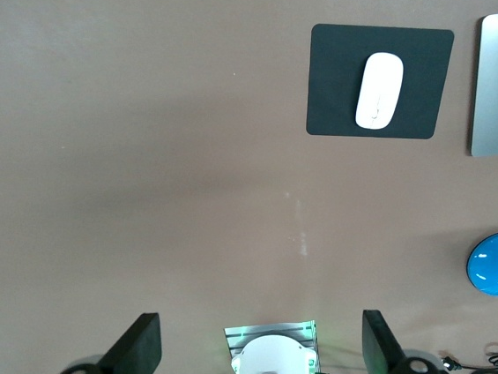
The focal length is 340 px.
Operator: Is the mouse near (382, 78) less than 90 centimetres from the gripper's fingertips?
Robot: Yes
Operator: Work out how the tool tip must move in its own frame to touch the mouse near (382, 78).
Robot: Right 15.3 centimetres, up 19.3 centimetres, forward 35.3 centimetres
